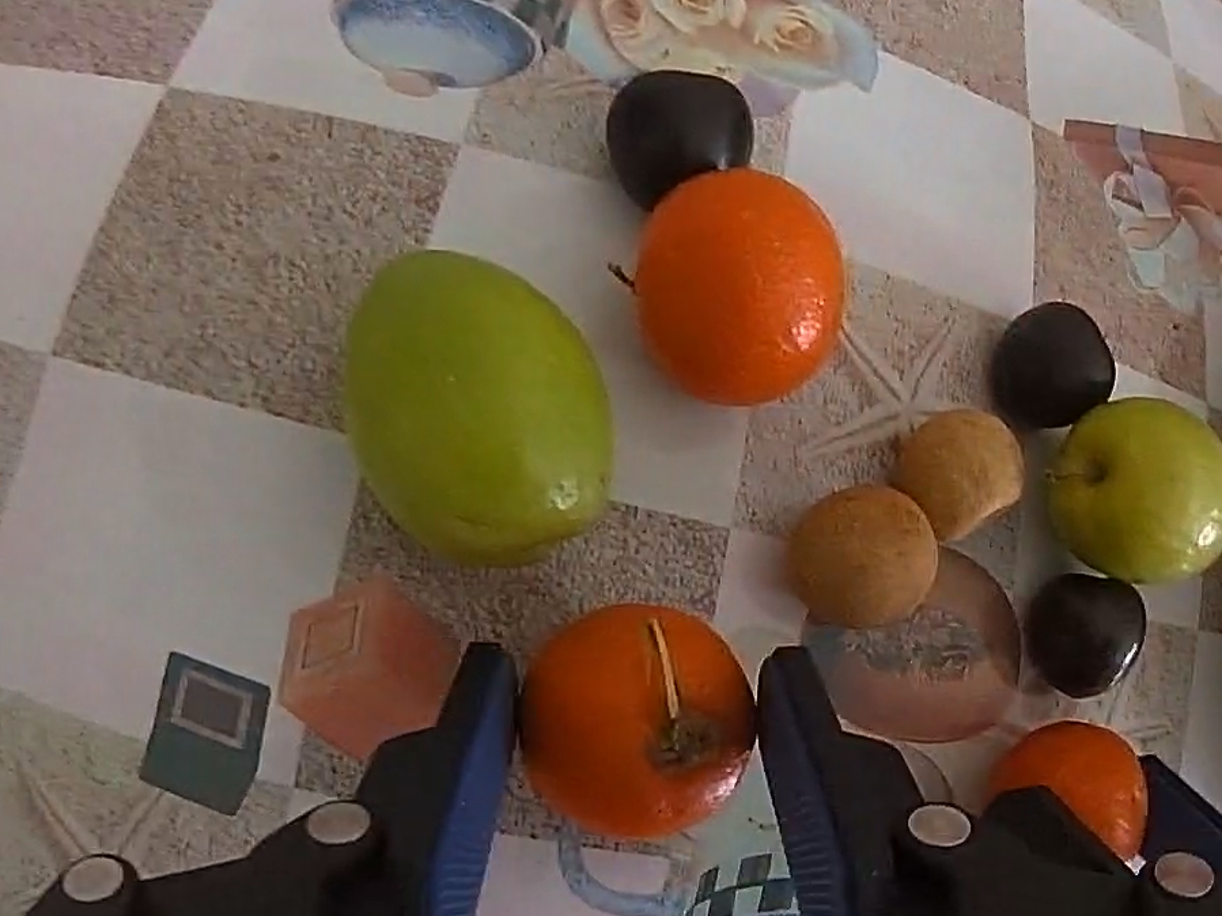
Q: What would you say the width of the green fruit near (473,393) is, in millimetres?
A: 39
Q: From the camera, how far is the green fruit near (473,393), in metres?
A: 0.112
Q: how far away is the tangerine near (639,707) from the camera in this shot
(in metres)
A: 0.111
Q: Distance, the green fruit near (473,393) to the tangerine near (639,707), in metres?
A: 0.049
